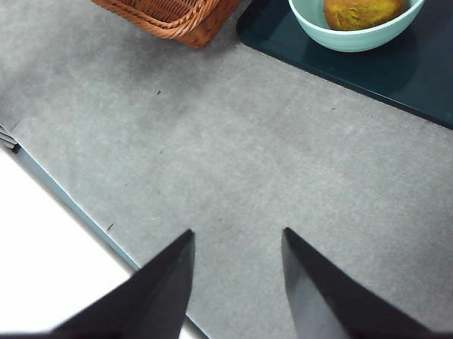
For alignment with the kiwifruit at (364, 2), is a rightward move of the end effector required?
yes
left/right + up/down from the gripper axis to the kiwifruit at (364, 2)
0.111 m right / 0.091 m up
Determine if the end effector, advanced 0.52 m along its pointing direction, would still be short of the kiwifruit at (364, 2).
no
